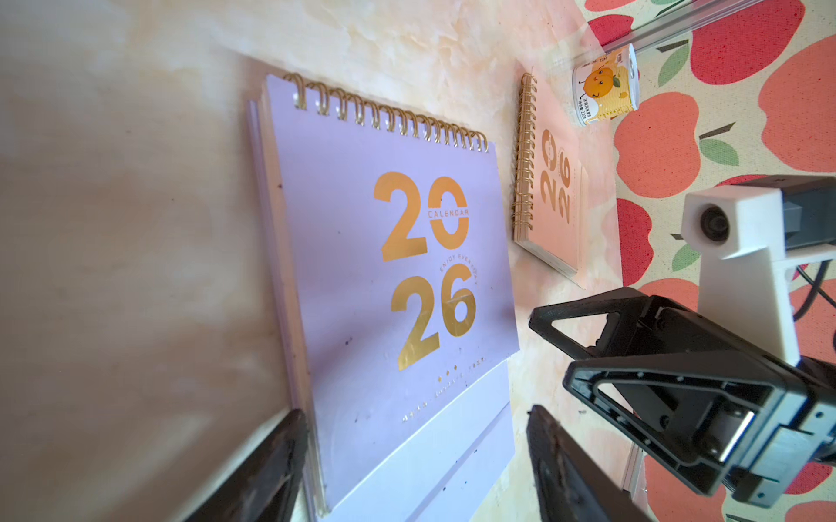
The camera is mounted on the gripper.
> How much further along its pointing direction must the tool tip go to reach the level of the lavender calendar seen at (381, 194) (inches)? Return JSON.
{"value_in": 2.1}
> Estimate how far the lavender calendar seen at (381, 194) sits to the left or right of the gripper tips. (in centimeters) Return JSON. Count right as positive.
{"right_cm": -1.3}
